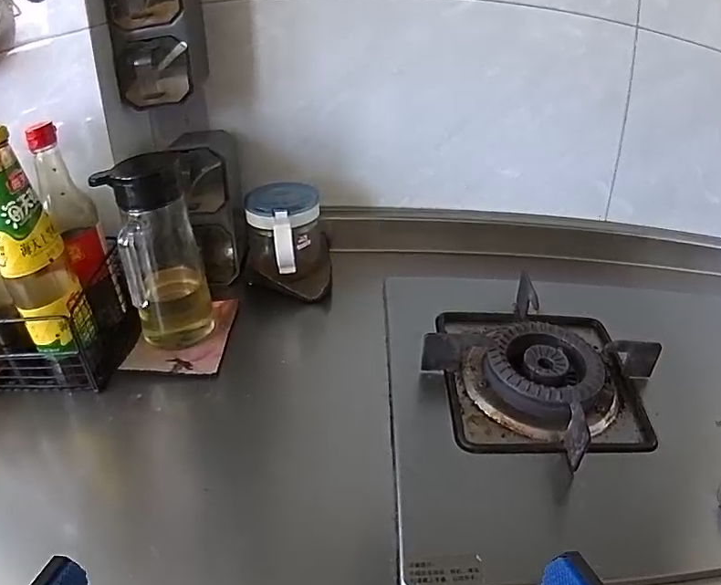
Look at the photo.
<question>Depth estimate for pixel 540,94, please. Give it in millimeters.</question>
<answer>Looks like 643 mm.</answer>
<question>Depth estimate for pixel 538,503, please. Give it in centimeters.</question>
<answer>39.5 cm, roughly.</answer>
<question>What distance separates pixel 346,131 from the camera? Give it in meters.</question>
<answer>I'd say 0.673 m.</answer>
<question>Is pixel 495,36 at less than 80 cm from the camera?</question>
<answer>yes</answer>
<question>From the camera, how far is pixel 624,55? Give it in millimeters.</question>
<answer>Its depth is about 607 mm.</answer>
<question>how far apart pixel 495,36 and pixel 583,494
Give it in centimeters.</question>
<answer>Straight line: 50.2 cm.</answer>
